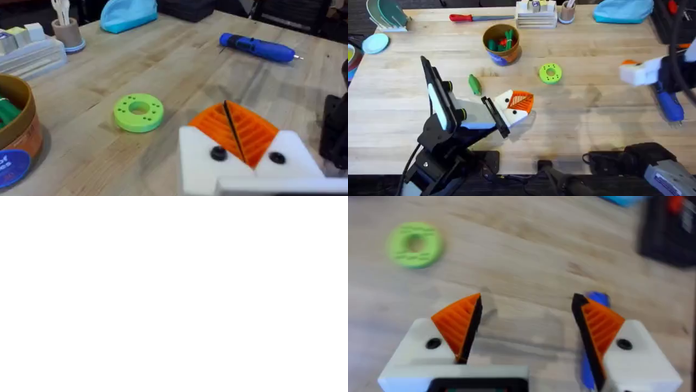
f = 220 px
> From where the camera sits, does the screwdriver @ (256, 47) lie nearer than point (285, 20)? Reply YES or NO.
YES
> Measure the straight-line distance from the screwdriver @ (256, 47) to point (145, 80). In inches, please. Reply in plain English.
A straight line from the screwdriver @ (256, 47) to point (145, 80) would be 13.0 inches long.
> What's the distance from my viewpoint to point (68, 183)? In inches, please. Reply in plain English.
Point (68, 183) lies at roughly 11.6 inches from the camera.
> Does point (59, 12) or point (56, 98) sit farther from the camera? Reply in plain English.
Out of point (59, 12) and point (56, 98), the one further from the camera is point (59, 12).
